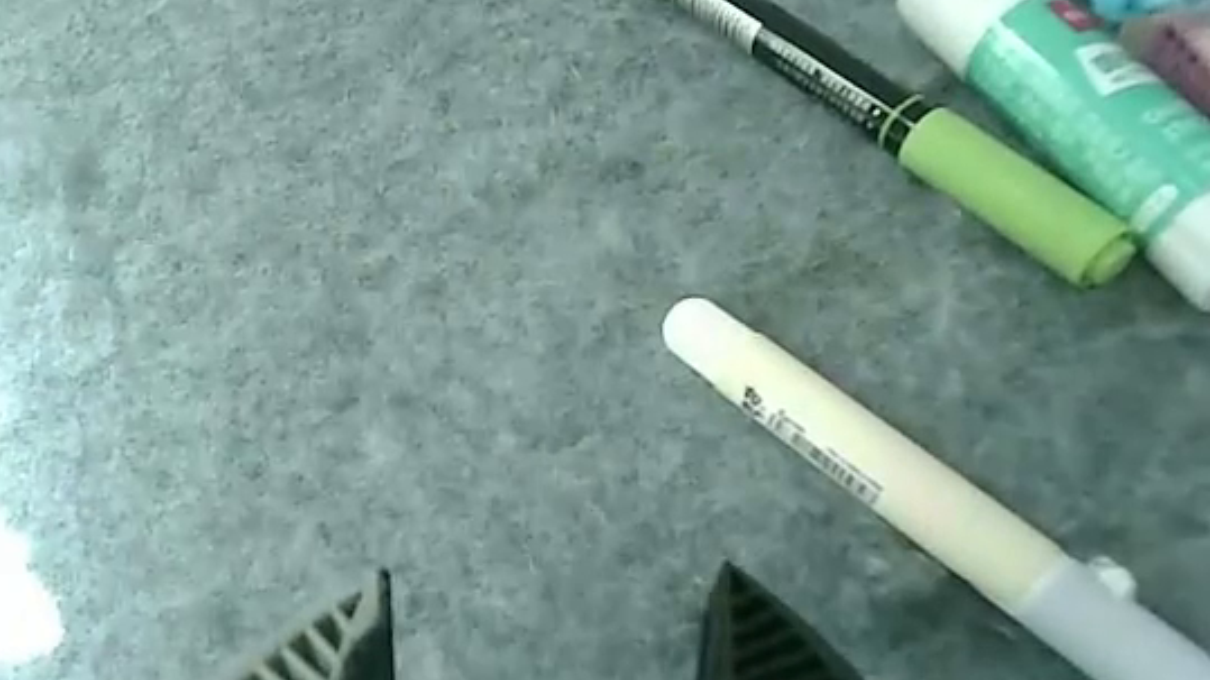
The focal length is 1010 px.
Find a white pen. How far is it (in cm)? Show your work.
Location: (1029, 577)
Edges: (930, 553), (978, 490)
Span in the image = √((978 - 930)² + (553 - 490)²) = 79 px
True span ≈ 1.1 cm
Distance = focal length · true span / span in the image = 1010 · 1.1 / 79 = 14.1 cm
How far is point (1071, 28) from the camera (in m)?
0.156
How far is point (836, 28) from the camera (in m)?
0.185
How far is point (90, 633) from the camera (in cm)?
19.4
